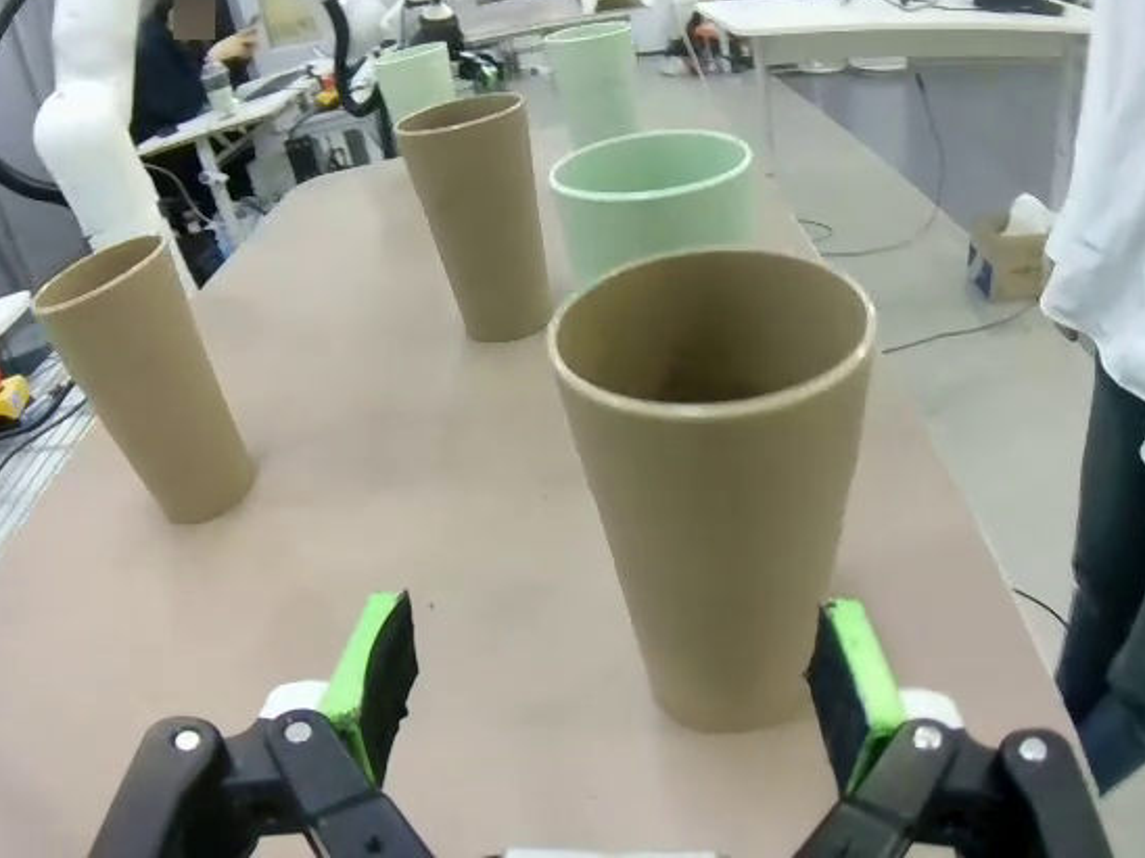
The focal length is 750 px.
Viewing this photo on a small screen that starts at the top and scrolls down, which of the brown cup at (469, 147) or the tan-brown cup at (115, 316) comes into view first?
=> The brown cup
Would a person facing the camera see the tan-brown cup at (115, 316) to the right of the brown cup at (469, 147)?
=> Yes
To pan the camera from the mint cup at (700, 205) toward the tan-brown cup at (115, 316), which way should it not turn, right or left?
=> Right
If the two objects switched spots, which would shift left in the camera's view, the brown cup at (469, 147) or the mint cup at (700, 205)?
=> The mint cup
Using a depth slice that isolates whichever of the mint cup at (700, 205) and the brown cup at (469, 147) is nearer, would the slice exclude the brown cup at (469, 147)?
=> Yes
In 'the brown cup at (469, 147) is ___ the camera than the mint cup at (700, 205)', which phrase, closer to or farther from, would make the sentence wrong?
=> Closer to
